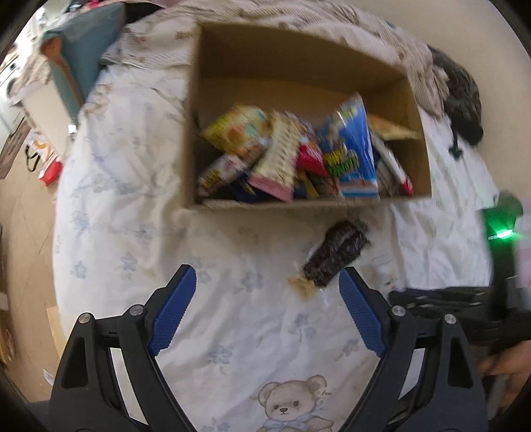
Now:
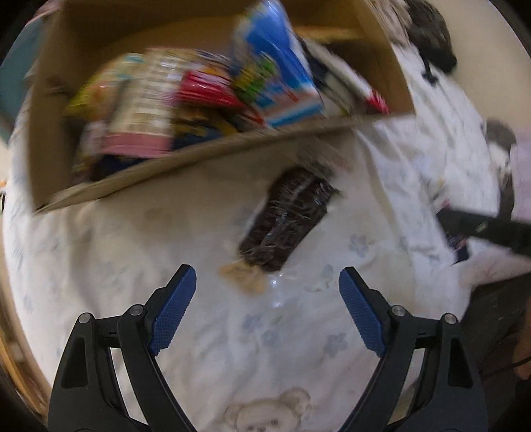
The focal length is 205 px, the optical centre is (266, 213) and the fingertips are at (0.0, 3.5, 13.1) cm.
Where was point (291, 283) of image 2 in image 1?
[331, 297]
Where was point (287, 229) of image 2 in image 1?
[335, 261]
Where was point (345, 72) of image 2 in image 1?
[391, 162]
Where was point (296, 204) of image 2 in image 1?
[343, 246]
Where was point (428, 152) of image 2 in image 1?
[439, 221]
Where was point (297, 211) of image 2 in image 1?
[343, 250]
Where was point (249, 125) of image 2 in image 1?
[326, 188]
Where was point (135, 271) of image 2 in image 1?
[223, 268]
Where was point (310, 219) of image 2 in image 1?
[349, 257]
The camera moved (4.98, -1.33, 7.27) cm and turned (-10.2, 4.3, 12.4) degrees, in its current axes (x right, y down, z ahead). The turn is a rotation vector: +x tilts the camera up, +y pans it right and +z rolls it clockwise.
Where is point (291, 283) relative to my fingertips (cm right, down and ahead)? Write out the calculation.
In image 1: (331, 297)
Lens distortion: too large to triangulate
Depth: about 14.4 cm
Right of the camera: about 1.8 cm
Down from the camera: about 5.2 cm
From the fingertips = (right, down, depth) - fingertips = (1.8, 5.2, 14.4) - (0.0, 3.5, 13.1) = (1.8, 1.7, 1.3) cm
Is that point where the fingertips would close? no
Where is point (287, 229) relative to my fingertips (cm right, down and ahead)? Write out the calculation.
In image 1: (335, 261)
Lens distortion: too large to triangulate
Depth: about 14.5 cm
Right of the camera = (x - centre x) * depth / focal length = (287 - 266) * 14.5 / 205 = 1.5 cm
Down from the camera = (y - centre y) * depth / focal length = (229 - 213) * 14.5 / 205 = 1.1 cm
From the fingertips = (right, down, depth) - fingertips = (1.5, 1.1, 14.5) - (0.0, 3.5, 13.1) = (1.5, -2.4, 1.4) cm
Is that point where the fingertips would close? no
